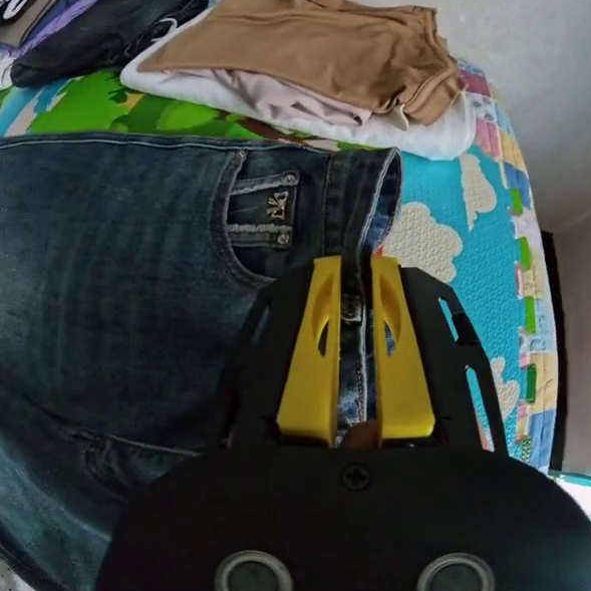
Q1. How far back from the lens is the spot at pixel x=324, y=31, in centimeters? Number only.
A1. 25.3

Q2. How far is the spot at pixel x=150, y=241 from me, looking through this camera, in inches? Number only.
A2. 8.6

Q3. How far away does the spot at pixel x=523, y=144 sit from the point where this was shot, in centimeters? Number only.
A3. 55.6

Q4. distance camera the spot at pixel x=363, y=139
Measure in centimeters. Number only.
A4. 25.5

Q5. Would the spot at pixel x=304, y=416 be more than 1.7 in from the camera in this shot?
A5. Yes

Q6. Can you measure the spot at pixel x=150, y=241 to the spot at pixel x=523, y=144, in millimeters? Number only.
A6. 923

